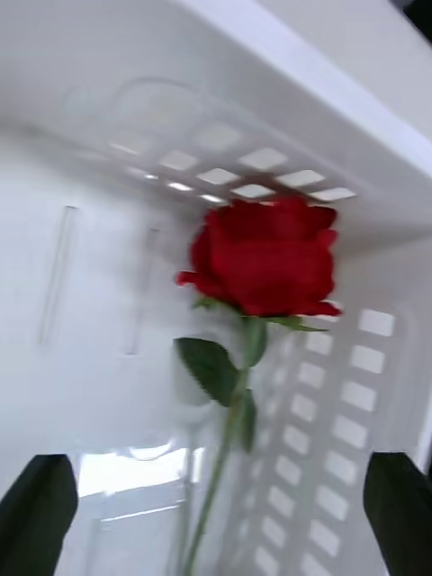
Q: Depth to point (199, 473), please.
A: Roughly 0.25m.
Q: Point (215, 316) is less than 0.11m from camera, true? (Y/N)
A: N
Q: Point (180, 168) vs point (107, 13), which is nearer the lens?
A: Point (107, 13) sits closer.
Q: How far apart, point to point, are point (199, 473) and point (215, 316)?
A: Roughly 0.12m in a straight line.
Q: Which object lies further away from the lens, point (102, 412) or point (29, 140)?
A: The farther one is point (102, 412).
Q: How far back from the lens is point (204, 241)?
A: Roughly 0.21m.
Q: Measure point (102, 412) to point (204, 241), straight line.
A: Around 0.12m.
